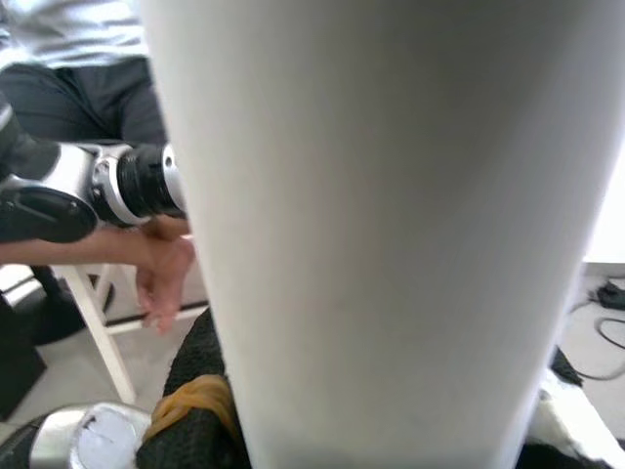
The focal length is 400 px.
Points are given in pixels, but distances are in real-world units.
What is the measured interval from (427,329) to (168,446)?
45mm

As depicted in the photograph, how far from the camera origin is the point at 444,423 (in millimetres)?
64

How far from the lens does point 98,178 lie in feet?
0.96

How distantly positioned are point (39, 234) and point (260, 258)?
29.5cm

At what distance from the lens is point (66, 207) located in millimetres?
277

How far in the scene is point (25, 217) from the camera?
0.27 metres

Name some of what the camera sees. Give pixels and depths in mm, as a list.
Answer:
- broad pale column (392,235): 52 mm

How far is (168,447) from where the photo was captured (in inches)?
2.51

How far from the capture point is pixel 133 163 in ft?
0.98

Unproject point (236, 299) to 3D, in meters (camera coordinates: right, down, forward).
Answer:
(-0.012, 0.011, 0.062)

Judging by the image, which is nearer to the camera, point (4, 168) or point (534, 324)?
point (534, 324)

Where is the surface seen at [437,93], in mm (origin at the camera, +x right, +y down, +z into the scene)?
(15, -16, 48)

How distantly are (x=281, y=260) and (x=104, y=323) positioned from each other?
88.7cm

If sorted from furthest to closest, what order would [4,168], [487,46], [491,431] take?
1. [4,168]
2. [491,431]
3. [487,46]

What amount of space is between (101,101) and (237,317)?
874 millimetres

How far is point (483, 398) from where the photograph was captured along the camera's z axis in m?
0.06

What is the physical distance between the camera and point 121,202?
0.972 ft

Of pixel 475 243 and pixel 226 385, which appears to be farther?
pixel 226 385
